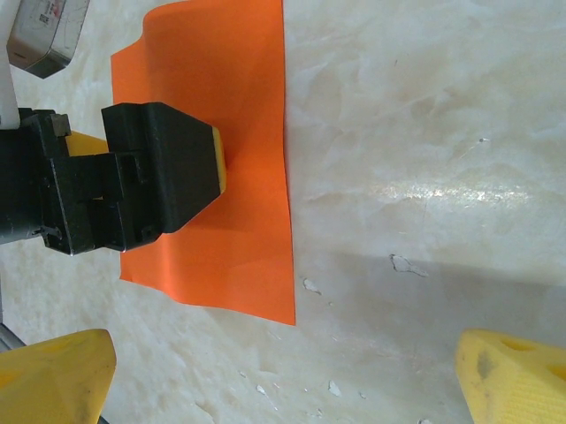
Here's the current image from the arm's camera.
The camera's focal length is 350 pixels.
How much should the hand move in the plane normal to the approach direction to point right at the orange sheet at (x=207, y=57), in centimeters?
Left by 5 cm / up by 7 cm

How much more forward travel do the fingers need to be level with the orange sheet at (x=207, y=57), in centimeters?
Roughly 17 cm

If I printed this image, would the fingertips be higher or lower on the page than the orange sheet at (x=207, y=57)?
Lower

